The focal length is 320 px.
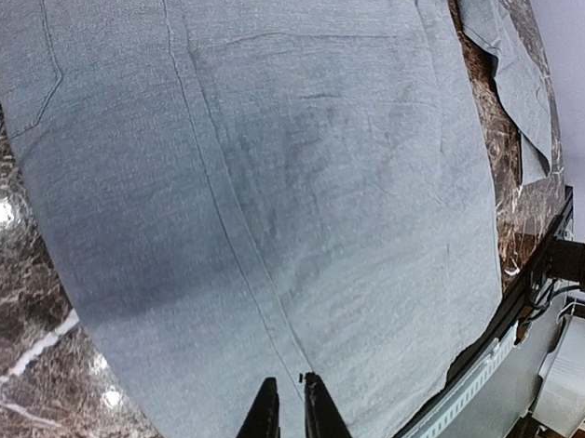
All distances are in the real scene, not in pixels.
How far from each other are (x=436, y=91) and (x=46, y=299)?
27.7cm

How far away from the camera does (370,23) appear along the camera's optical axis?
0.17 m

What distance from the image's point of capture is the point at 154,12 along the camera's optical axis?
0.12 metres

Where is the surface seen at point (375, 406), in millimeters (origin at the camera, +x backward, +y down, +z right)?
(-216, 148, 66)

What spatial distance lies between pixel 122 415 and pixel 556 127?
0.66m

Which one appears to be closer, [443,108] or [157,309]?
[157,309]

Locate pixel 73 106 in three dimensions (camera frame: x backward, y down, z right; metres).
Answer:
(-0.106, -0.047, -0.092)

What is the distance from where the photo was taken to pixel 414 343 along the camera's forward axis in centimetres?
23.2

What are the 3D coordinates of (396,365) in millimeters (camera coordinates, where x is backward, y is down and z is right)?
(-225, 115, 82)

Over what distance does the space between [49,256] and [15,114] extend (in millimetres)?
65

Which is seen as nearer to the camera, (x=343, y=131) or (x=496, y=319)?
(x=343, y=131)

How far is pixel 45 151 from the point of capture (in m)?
0.10

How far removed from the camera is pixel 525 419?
1.727 ft

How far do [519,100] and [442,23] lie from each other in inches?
6.24

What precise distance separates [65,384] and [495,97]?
1.378 ft

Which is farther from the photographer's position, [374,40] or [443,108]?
[443,108]

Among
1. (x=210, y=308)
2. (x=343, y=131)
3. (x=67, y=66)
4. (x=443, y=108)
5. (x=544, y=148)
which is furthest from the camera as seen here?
(x=544, y=148)

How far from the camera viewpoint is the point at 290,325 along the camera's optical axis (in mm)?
171

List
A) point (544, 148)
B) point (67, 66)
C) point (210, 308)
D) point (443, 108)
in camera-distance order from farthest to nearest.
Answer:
point (544, 148) > point (443, 108) > point (210, 308) > point (67, 66)

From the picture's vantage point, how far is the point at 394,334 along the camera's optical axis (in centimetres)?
21.8

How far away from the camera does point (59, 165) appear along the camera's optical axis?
0.351 feet

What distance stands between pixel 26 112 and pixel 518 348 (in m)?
0.61

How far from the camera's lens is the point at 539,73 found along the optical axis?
321 mm
